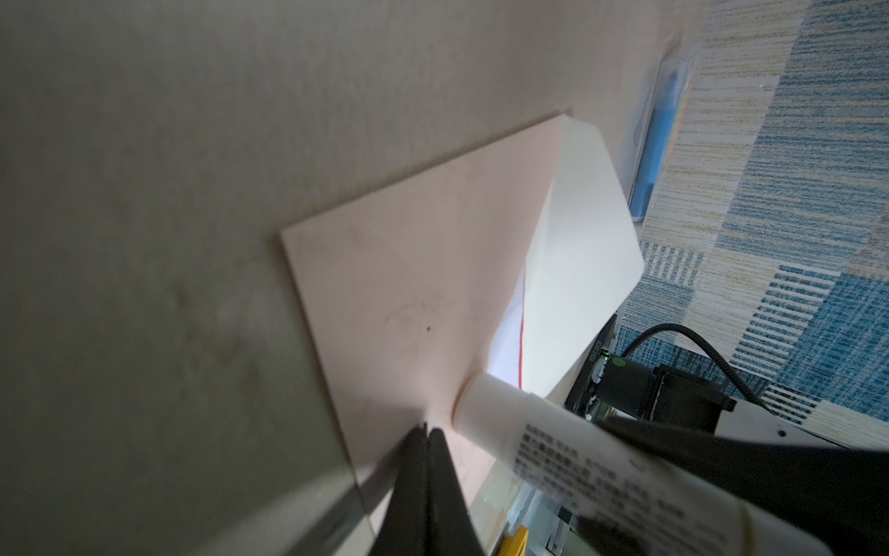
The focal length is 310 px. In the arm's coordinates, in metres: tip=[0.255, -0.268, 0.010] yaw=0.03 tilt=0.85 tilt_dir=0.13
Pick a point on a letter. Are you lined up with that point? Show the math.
Letter: at (505, 356)
Going straight down, the gripper lands at: (419, 444)
Gap right in the picture ≈ 0.056 m
Gap up in the picture ≈ -0.001 m
Picture right, in the arm's axes = (cos(yaw), sin(yaw)) = (cos(0.03), sin(0.03)) = (1.000, 0.030)
Picture up, in the arm's axes = (-sin(yaw), cos(yaw)) = (-0.030, 1.000)
Move = gap right × picture right + gap up × picture up = 0.056 × (1.000, 0.030) + (-0.001) × (-0.030, 1.000) = (0.056, 0.001) m
Goal = tip + move = (0.255, -0.268) + (0.056, 0.001) = (0.311, -0.267) m
Distance to move = √(0.056² + 0.001²) = 0.056 m
Lined up (within 0.02 m)? 0.056 ≥ 0.02, so no
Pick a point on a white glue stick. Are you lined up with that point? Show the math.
White glue stick: at (554, 433)
Going straight down, the gripper lands at: (419, 444)
Gap right in the picture ≈ 0.026 m
Gap up in the picture ≈ 0.005 m
Picture right, in the arm's axes = (cos(yaw), sin(yaw)) = (cos(0.03), sin(0.03)) = (1.000, 0.030)
Picture up, in the arm's axes = (-sin(yaw), cos(yaw)) = (-0.030, 1.000)
Move = gap right × picture right + gap up × picture up = 0.026 × (1.000, 0.030) + 0.005 × (-0.030, 1.000) = (0.026, 0.006) m
Goal = tip + move = (0.255, -0.268) + (0.026, 0.006) = (0.281, -0.262) m
Distance to move = √(0.026² + 0.006²) = 0.027 m
Lined up (within 0.02 m)? 0.027 ≥ 0.02, so no
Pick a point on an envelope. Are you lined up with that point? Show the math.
Envelope: at (409, 269)
Going straight down, the gripper lands at: (419, 444)
Gap right in the picture ≈ -0.004 m
Gap up in the picture ≈ 0.056 m
Picture right, in the arm's axes = (cos(yaw), sin(yaw)) = (cos(0.03), sin(0.03)) = (1.000, 0.030)
Picture up, in the arm's axes = (-sin(yaw), cos(yaw)) = (-0.030, 1.000)
Move = gap right × picture right + gap up × picture up = -0.004 × (1.000, 0.030) + 0.056 × (-0.030, 1.000) = (-0.006, 0.056) m
Goal = tip + move = (0.255, -0.268) + (-0.006, 0.056) = (0.249, -0.212) m
Distance to move = √((-0.006)² + 0.056²) = 0.056 m
Lined up (within 0.02 m)? 0.056 ≥ 0.02, so no
